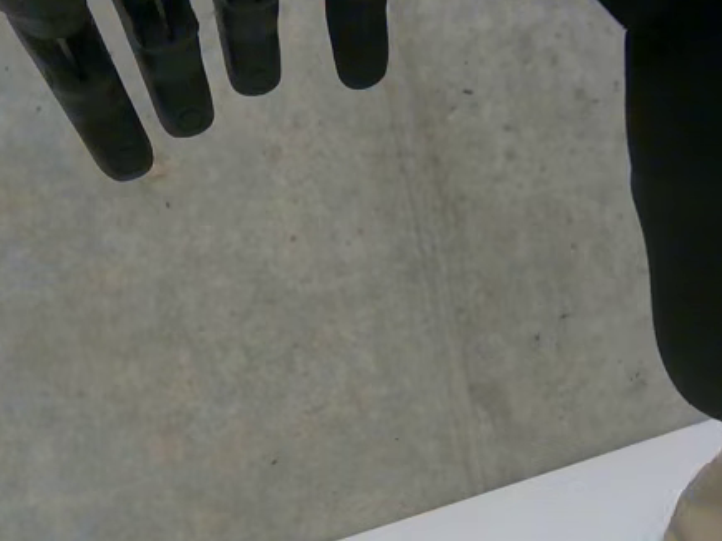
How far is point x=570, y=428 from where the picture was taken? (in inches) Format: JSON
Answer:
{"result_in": 28.5}
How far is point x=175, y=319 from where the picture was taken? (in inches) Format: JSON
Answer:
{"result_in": 25.1}
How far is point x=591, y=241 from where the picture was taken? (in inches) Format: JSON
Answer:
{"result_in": 28.5}
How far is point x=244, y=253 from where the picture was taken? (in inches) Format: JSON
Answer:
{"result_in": 25.6}
